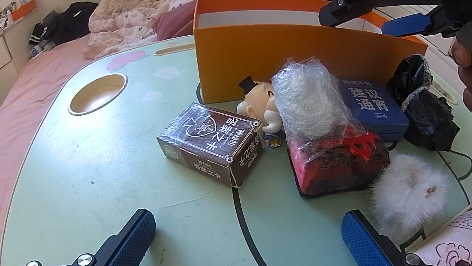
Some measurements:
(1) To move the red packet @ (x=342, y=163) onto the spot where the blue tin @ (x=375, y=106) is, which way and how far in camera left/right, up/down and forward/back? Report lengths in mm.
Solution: 47 mm right; 41 mm up; 38 mm forward
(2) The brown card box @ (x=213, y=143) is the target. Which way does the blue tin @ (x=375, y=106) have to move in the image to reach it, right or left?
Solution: Left
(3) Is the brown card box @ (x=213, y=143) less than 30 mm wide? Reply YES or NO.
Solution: NO
